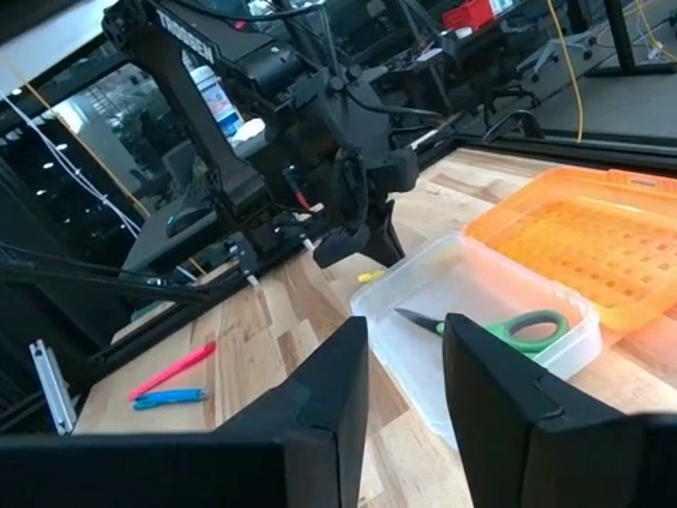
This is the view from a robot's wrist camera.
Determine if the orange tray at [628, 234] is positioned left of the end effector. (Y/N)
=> N
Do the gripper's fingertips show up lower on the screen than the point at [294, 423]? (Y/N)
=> N
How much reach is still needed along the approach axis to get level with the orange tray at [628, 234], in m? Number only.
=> 0.269
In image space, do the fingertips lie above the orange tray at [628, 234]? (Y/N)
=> N
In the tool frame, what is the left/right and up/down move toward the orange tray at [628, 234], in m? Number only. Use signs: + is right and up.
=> [0.217, -0.064]
